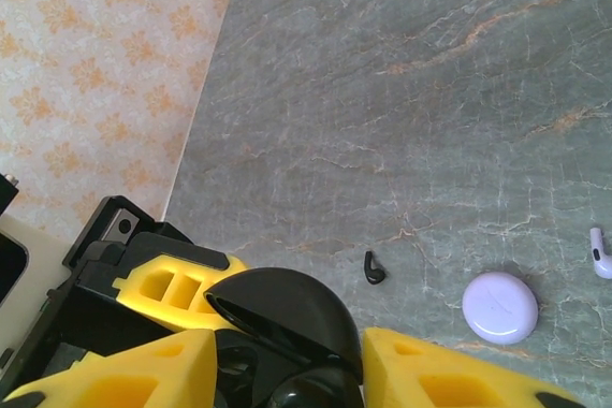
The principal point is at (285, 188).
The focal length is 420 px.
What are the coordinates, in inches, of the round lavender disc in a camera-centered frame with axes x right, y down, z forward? [5.8, 3.2, 11.4]
